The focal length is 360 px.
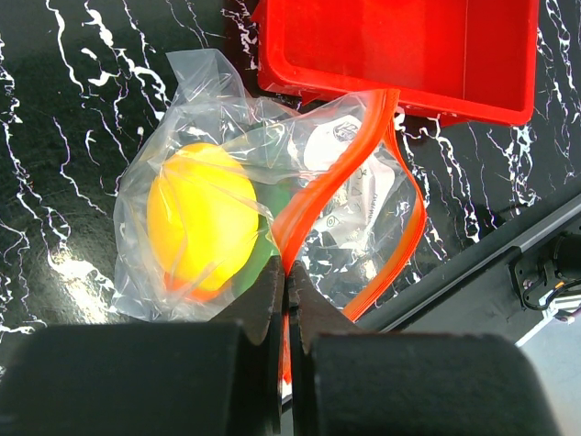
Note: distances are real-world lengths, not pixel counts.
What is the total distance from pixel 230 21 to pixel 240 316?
1.017 ft

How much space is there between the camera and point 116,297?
292 millimetres

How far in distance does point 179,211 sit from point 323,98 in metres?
0.196

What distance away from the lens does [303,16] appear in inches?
13.50

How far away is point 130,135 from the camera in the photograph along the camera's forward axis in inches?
11.55

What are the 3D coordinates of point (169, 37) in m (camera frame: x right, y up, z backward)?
(-0.103, 0.153, -0.302)

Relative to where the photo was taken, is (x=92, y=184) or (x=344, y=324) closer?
(x=344, y=324)

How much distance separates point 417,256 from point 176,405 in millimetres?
412

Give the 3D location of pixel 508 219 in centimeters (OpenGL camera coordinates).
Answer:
(29.0, -0.2, -47.2)

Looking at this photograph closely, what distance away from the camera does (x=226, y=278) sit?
21.5cm

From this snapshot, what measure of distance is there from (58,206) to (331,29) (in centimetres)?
29.6

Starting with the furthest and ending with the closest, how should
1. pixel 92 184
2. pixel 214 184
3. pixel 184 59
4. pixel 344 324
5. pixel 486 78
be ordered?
pixel 486 78
pixel 184 59
pixel 92 184
pixel 214 184
pixel 344 324

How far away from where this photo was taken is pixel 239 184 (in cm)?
21.4

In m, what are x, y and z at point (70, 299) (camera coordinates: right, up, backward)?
(-0.174, -0.065, -0.280)

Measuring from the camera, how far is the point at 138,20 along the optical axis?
292 millimetres

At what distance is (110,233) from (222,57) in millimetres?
177

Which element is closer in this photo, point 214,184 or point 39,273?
point 214,184

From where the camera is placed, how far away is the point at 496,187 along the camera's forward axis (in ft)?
1.510

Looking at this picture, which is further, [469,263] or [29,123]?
[469,263]

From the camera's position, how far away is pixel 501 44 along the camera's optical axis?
38.6 cm

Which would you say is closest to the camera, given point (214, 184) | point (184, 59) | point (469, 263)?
point (214, 184)

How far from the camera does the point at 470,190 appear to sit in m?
0.443

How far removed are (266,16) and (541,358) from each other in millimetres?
274
